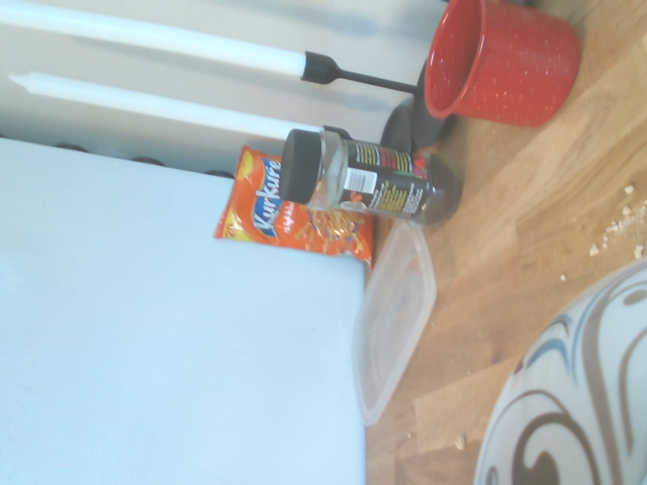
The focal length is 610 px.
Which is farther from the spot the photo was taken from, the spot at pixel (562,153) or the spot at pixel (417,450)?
spot at pixel (417,450)

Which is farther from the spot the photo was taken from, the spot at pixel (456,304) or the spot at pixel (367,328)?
spot at pixel (367,328)

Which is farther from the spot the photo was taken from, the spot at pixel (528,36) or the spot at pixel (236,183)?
spot at pixel (236,183)

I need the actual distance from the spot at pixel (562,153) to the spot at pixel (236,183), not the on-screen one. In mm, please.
438

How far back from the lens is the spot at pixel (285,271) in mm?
782

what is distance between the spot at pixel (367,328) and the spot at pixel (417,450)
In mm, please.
184

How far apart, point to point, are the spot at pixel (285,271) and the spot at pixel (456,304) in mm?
314

